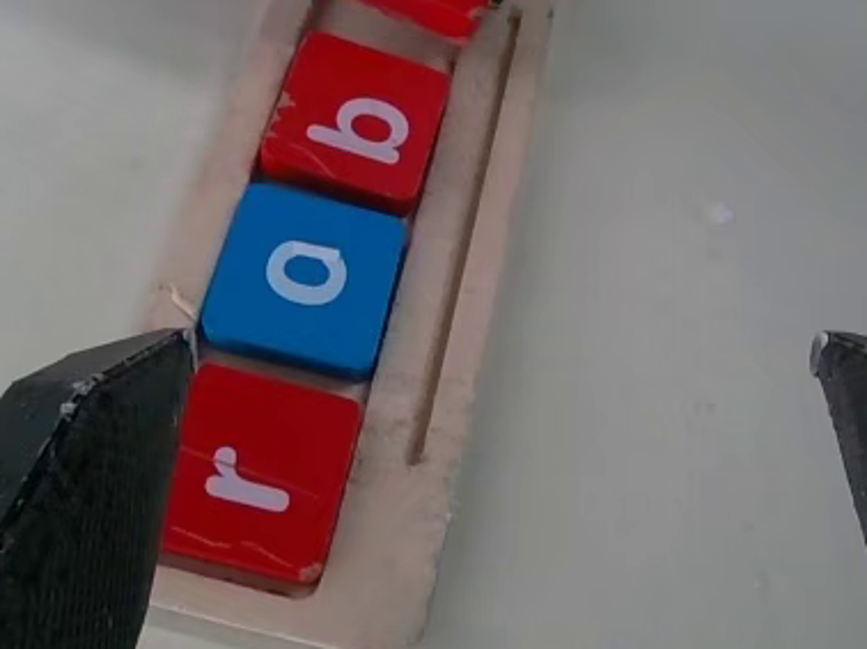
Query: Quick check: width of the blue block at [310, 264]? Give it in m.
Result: approx. 0.031 m
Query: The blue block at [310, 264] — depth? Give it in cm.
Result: approx. 16.0 cm
